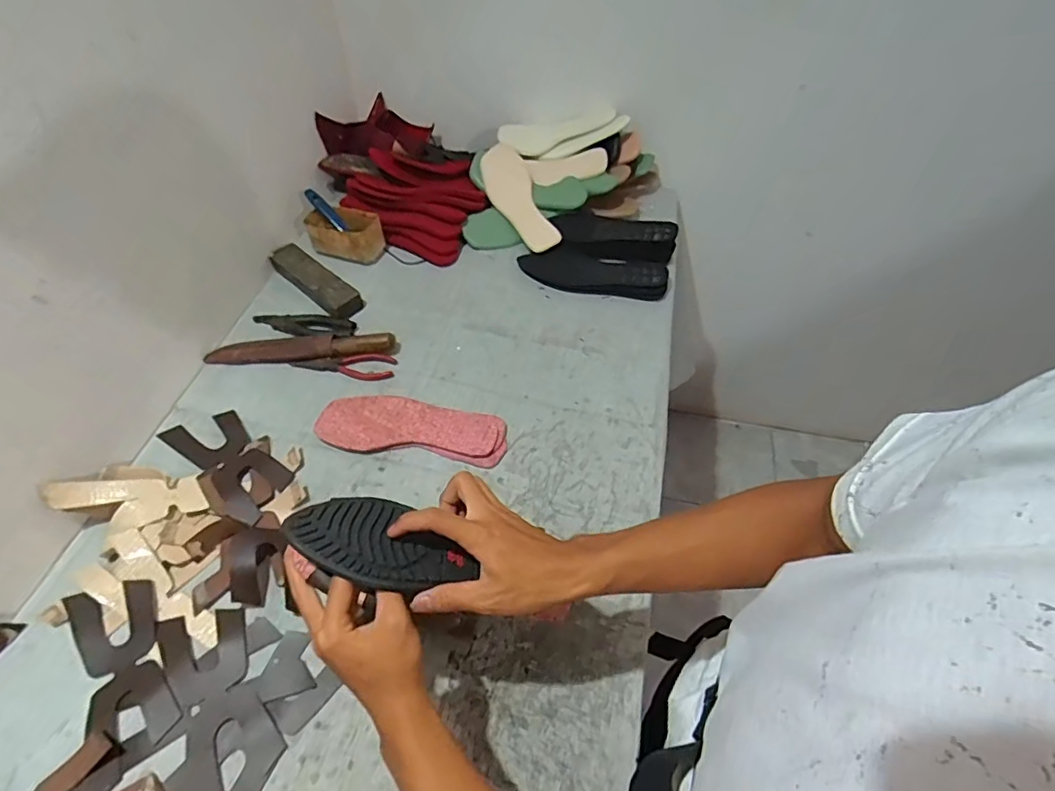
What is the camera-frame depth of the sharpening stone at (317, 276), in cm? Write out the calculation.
Opposite edges: (274, 250), (357, 313)
True span parallel to the image plane ≈ 17.4 cm
Apparent span = √((357 − 274)² + (313 − 250)²) = 104 px
Focal length ≈ 550 px
Distance = focal length × true span ÷ apparent span = 550 × 17.4 ÷ 104 = 92.0 cm
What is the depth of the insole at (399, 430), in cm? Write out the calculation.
Opposite edges: (316, 419), (506, 441)
True span parallel to the image plane ≈ 26.3 cm
Apparent span = √((506 − 316)² + (441 − 419)²) = 191 px
Distance = focal length × true span ÷ apparent span = 550 × 26.3 ÷ 191 = 75.7 cm
